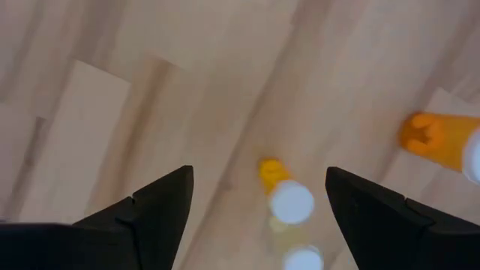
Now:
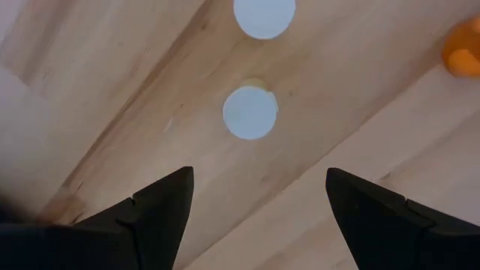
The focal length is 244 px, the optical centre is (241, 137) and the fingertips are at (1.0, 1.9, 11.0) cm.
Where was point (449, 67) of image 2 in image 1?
[410, 150]
